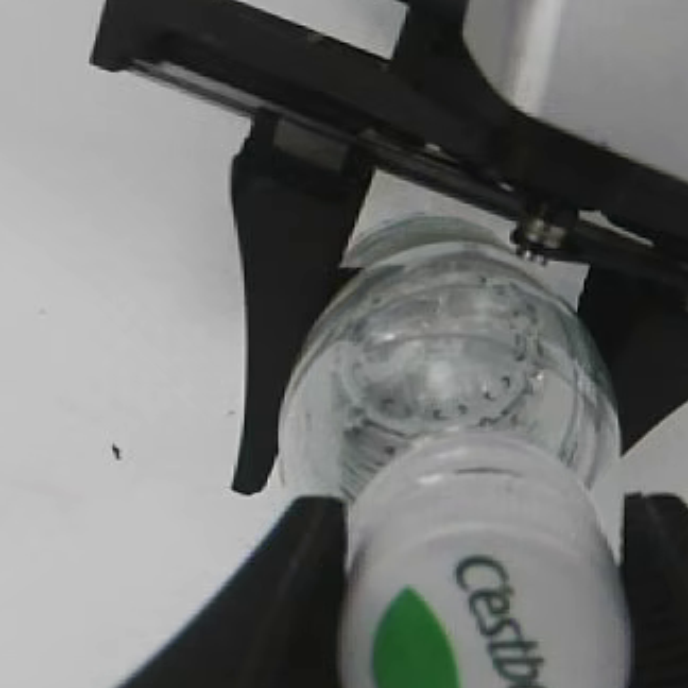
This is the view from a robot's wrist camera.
What's the depth of the white cap @ column 483, row 640 in this frame (millimeters)?

106 millimetres.

